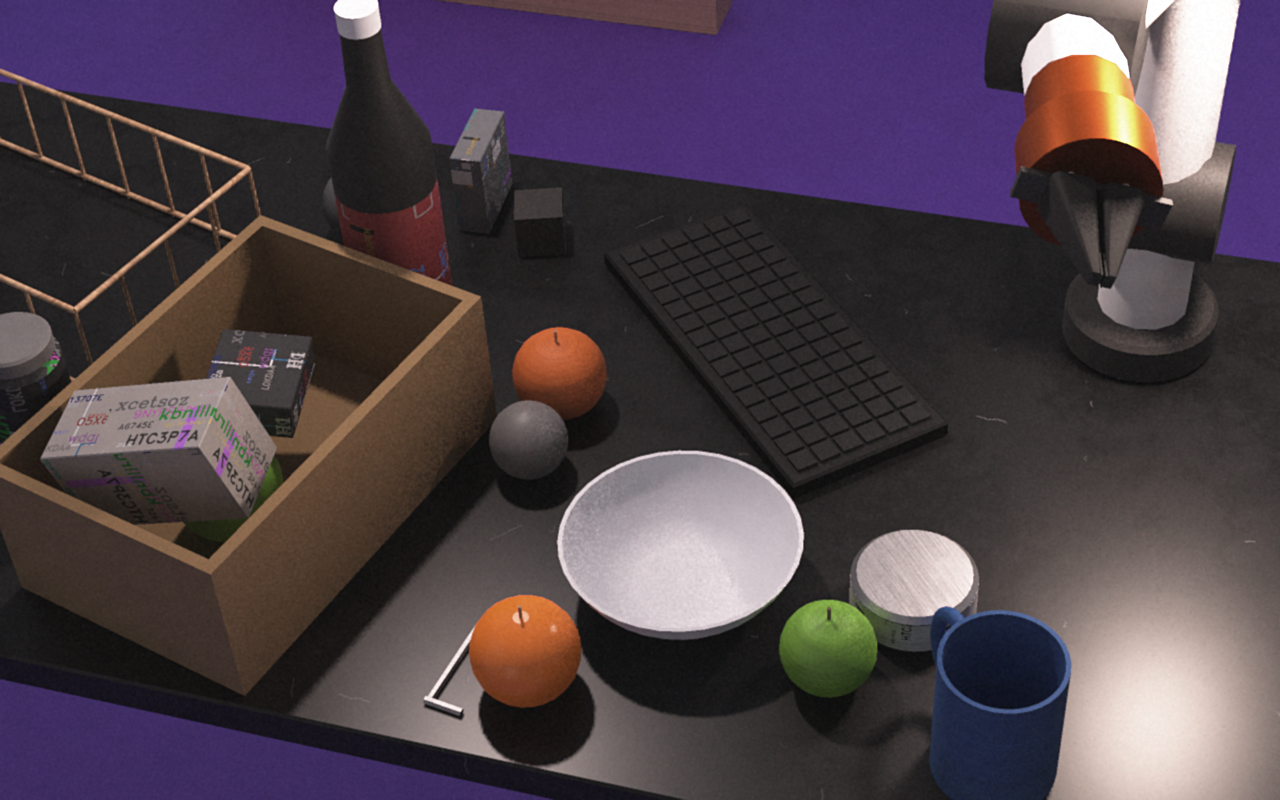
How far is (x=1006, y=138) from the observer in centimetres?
327.1

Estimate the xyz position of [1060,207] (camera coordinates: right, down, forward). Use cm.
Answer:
(24.5, -11.2, 123.7)

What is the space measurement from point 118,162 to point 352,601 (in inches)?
20.60

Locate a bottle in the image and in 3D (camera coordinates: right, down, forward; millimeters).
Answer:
(383, 157), at (-181, -172, 1502)

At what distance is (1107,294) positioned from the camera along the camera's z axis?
1.573m

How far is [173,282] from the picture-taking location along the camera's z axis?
172.2cm

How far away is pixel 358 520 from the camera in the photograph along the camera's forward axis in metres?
1.458

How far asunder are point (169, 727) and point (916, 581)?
4.469ft

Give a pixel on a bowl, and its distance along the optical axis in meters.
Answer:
(680, 543), 1.479 meters

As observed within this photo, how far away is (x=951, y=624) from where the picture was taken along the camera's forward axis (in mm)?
1311

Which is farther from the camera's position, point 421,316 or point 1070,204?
point 421,316

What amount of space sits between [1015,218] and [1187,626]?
178.0 cm

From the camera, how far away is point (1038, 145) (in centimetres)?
125.5

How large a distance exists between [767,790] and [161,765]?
1323 mm

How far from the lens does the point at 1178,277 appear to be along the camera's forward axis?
60.68 inches

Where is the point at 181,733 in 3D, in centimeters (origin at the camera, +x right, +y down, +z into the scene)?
(-54.1, 39.4, 250.7)

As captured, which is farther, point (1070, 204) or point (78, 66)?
point (78, 66)

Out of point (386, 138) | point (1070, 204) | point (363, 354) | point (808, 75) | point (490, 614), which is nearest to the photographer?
point (1070, 204)

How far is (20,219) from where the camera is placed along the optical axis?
1792 millimetres
